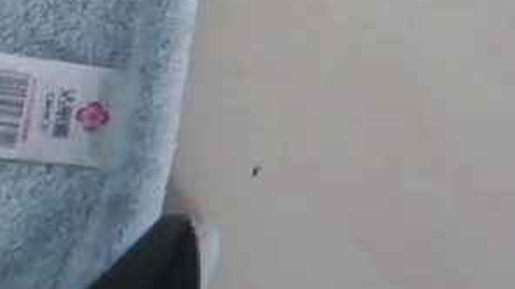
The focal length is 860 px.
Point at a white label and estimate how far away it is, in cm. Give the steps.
Location: (18, 107)
Edge pixels: (26, 159), (41, 59)
Size in pixels = sqrt((41 - 26)**2 + (159 - 59)**2) = 101 px
Physical size ~ 3.1 cm
Distance = focal length * physical size / size in pixels = 860 * 3.1 / 101 = 26.4 cm
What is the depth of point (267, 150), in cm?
26.7
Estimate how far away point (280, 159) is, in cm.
26.7
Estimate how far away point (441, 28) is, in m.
0.276
